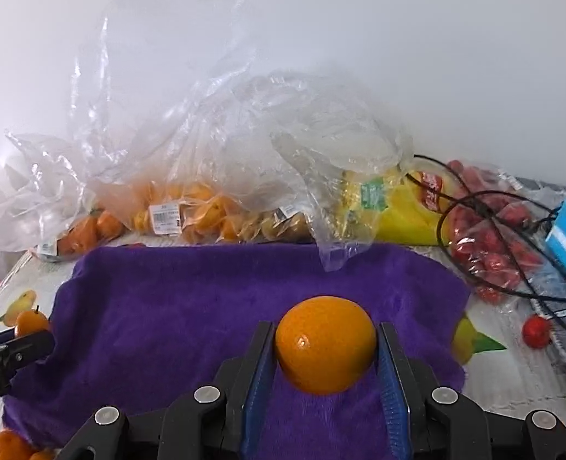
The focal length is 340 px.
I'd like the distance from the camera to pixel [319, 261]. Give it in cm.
Somewhere near 29.5 centimetres.
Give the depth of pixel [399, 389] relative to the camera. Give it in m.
Close to 0.075 metres.
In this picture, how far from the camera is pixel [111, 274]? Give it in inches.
It's 13.3 inches away.
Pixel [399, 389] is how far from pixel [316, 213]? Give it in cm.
Just about 21.4 centimetres.
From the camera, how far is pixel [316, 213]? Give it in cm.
It's roughly 28.2 centimetres from the lens.
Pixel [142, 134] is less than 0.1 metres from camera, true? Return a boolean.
false
